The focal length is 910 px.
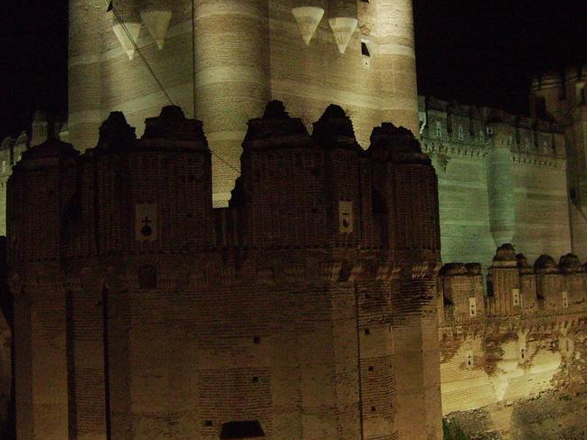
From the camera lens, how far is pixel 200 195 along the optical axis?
11798 mm

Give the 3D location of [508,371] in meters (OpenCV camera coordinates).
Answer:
(4.81, 3.40, 20.34)

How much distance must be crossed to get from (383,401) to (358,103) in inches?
401

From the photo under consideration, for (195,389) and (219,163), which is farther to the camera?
(219,163)

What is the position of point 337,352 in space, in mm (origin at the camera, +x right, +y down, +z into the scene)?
(582, 1731, 12001)

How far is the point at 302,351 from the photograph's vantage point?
11880mm

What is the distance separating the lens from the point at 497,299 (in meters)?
20.0

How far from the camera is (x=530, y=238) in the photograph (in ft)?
120

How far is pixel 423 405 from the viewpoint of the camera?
545 inches

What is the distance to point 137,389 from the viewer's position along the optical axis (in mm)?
11773

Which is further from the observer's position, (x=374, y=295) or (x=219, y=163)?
(x=219, y=163)

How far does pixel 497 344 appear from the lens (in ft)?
65.5

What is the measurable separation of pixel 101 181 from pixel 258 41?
322 inches

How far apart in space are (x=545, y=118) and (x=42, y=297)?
99.5ft

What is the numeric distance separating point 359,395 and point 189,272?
2.84m

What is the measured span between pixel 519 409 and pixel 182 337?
1130 centimetres

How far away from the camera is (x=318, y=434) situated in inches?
469

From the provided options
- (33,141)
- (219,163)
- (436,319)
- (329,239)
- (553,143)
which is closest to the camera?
(329,239)

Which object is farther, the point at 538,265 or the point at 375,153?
the point at 538,265

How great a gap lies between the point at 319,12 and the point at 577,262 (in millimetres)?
9110

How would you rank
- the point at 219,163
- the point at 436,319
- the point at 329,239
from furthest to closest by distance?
the point at 219,163 → the point at 436,319 → the point at 329,239

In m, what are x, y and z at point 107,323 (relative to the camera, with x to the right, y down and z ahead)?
(-2.42, 1.35, 12.20)

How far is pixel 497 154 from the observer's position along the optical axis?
35468 millimetres
